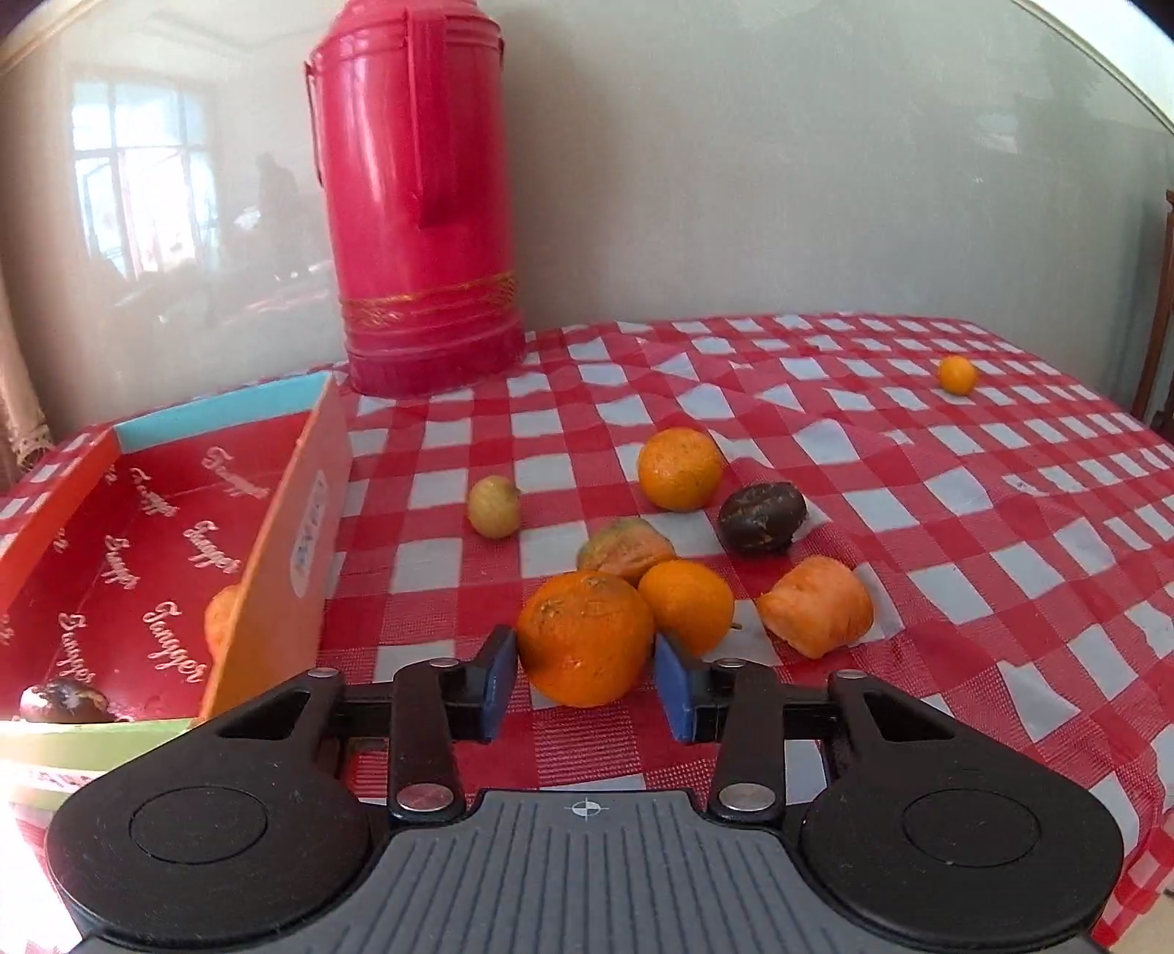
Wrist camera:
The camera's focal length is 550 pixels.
**Question:** Can you tell me if the small yellow fruit at x=495, y=501 is too wide for a gripper that opens to 5 cm?
**Answer:** No.

**Question:** Which way must the small yellow fruit at x=495, y=501 move to reach the cardboard box at x=189, y=501, left or right?
**Answer:** Left.

**Question:** Moving the dark fruit at x=760, y=518 toward the small yellow fruit at x=495, y=501: is that a move to the left or to the right in this view?
**Answer:** Left.

